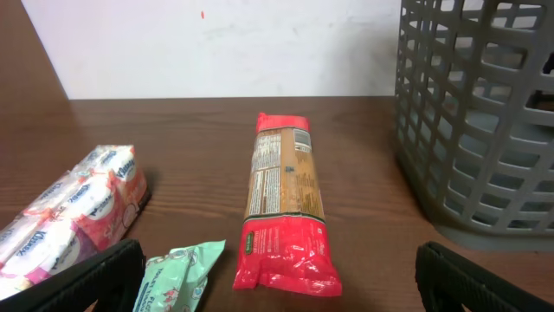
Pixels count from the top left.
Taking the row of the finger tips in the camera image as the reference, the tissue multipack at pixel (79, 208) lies above it.
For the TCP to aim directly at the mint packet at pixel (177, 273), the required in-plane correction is 7.8 cm left and 10.5 cm down.
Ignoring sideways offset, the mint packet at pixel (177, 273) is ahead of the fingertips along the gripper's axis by 8.4 cm.
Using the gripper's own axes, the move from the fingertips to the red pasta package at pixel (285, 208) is 0.7 cm right, 10.4 cm down and 16.7 cm forward.
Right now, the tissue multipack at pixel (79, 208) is 23.9 cm from the gripper tips.
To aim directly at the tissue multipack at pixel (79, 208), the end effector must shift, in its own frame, down.
